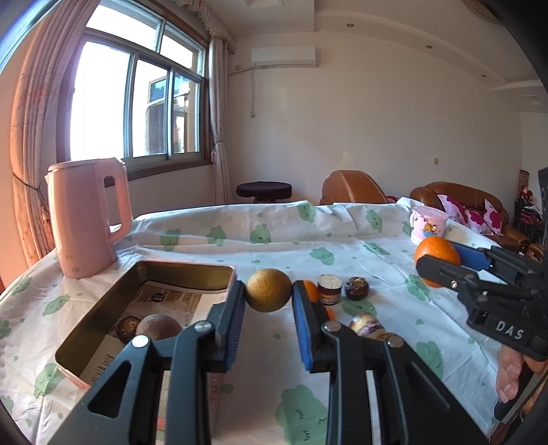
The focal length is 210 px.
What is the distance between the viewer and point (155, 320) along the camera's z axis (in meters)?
0.16

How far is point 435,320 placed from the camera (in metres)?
0.19

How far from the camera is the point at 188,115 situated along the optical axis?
1845mm

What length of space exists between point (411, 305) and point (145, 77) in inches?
78.85

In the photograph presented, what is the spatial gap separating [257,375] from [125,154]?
1534mm

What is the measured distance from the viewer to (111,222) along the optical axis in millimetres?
1023

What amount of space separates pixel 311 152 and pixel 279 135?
17.27 inches

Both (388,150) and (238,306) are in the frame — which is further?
(388,150)

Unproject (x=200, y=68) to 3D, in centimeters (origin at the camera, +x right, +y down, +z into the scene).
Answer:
(-79.0, -194.0, 178.3)

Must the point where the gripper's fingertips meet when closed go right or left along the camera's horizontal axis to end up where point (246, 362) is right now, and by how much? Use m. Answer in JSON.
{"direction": "left", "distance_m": 0.021}

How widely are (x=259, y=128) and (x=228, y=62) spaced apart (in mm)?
1086

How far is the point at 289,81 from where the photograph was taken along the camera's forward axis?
206.4 centimetres

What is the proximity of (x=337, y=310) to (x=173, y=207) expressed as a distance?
172.8 cm

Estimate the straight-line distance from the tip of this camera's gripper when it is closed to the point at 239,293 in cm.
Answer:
2.9

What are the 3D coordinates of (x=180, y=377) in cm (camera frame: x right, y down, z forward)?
(-2.7, 4.5, 5.0)

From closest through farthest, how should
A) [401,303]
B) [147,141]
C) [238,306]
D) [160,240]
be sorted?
[238,306] < [401,303] < [160,240] < [147,141]

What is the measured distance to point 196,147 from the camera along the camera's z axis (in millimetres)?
2079

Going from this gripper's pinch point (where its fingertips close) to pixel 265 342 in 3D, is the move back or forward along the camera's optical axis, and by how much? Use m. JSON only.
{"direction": "forward", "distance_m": 0.066}

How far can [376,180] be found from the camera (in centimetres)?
230.8

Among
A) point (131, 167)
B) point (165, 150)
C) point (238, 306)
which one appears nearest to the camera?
point (238, 306)

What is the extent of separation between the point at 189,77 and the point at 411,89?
271.6 centimetres

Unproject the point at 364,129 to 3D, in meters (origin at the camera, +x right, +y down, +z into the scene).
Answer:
(1.168, -1.270, 2.121)

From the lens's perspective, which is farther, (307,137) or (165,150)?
(307,137)

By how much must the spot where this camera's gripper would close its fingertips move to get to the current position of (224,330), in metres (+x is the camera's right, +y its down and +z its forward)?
(-0.017, 0.003, -0.055)

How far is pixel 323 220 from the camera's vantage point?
45.6 cm

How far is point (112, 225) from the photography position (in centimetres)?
103.5
